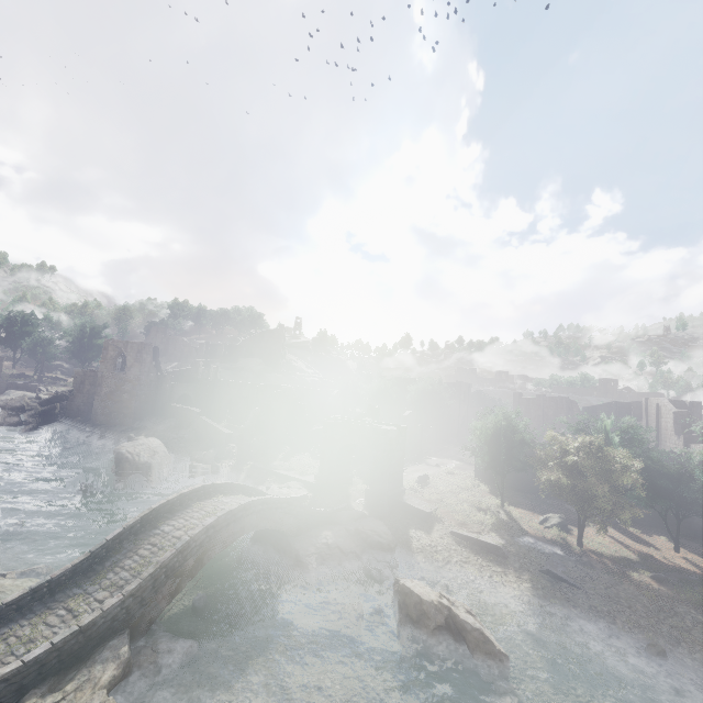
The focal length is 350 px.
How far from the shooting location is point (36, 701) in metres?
10.3

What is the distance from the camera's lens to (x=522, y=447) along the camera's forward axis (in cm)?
3025

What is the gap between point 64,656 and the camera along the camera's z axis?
11547 mm

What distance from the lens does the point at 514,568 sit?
892 inches

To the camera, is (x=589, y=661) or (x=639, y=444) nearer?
(x=589, y=661)

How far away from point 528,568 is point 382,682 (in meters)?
13.1

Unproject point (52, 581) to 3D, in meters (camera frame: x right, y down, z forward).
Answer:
(-12.15, 9.34, 14.27)

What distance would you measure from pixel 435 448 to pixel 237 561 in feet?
153

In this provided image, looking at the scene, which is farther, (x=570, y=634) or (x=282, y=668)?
(x=570, y=634)

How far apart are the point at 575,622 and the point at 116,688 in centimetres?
2128

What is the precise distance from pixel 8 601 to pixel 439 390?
211ft

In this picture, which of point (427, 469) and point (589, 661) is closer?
point (589, 661)

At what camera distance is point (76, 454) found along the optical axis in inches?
1526

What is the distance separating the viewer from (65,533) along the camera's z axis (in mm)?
22781

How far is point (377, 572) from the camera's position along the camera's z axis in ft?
69.8

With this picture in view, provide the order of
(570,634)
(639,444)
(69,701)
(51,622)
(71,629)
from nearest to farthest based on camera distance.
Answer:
(69,701)
(71,629)
(51,622)
(570,634)
(639,444)

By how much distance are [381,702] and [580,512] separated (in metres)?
20.1

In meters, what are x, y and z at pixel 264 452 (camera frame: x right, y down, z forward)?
(-10.21, 11.75, 41.09)

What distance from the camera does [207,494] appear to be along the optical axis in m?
20.4

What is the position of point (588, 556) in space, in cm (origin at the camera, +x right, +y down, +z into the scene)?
(1642, 1421, 2438)

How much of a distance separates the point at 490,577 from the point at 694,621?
10466 millimetres

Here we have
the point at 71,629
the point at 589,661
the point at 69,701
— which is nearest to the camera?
the point at 69,701

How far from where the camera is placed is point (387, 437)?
29844mm
